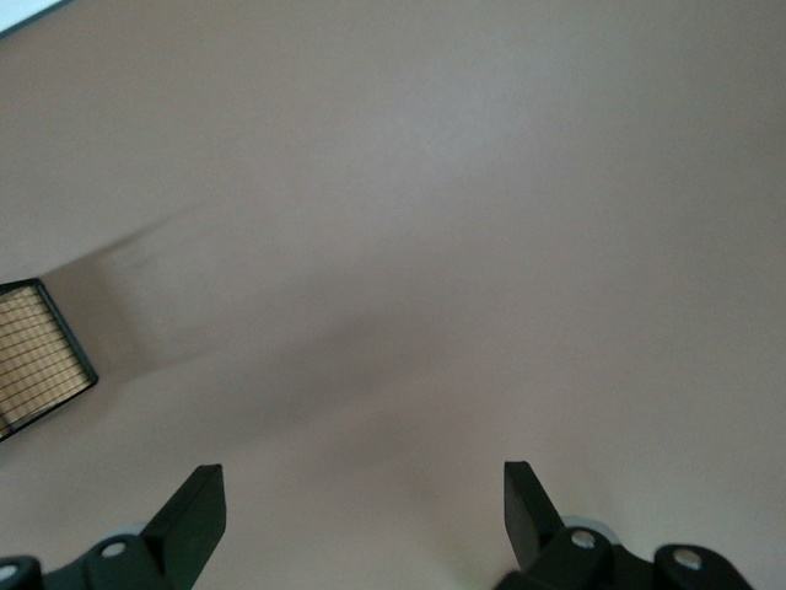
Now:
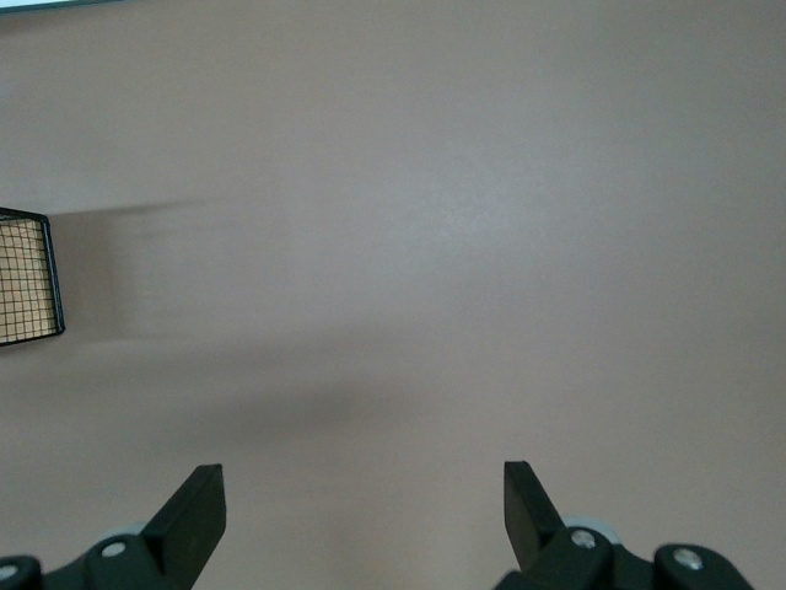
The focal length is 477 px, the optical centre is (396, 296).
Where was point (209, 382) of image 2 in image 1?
[248, 386]
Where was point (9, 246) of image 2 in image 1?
[13, 320]
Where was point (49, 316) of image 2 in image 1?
[78, 371]
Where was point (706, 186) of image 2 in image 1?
[698, 22]
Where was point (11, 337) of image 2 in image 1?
[50, 403]
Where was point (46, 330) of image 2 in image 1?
[80, 384]
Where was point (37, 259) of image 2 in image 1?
[46, 323]
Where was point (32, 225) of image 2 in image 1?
[28, 292]
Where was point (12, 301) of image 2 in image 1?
[37, 371]
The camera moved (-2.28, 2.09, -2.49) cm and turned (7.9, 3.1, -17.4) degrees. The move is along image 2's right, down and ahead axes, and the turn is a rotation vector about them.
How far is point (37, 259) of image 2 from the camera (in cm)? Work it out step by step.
Match in image 1: (46, 323)
Lens distortion: small
With the camera's turn undone = (46, 323) rotated by (-7.9, -3.1, 17.4) degrees = (3, 276)
Shift in x = 3 - 37 = -34 px
Pixels from centre = 3 - 396 = -393 px
Depth = (focal length · move right - pixels from centre · move ahead) / shift = (477 · (-2.28) - (-393) · (-2.49)) / (-34) = (-1087.56 - 978.57) / (-34) = -2066.13 / (-34) = 60.8 cm
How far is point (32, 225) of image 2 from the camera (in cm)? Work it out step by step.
Match in image 1: (28, 292)
Lens distortion: small
With the camera's turn undone = (28, 292) rotated by (-7.9, -3.1, 17.4) degrees = (-2, 240)
Shift in x = -2 - 32 = -34 px
Pixels from centre = -2 - 396 = -398 px
Depth = (focal length · move right - pixels from centre · move ahead) / shift = (477 · (-2.28) - (-398) · (-2.49)) / (-34) = (-1087.56 - 991.02) / (-34) = -2078.58 / (-34) = 61.1 cm
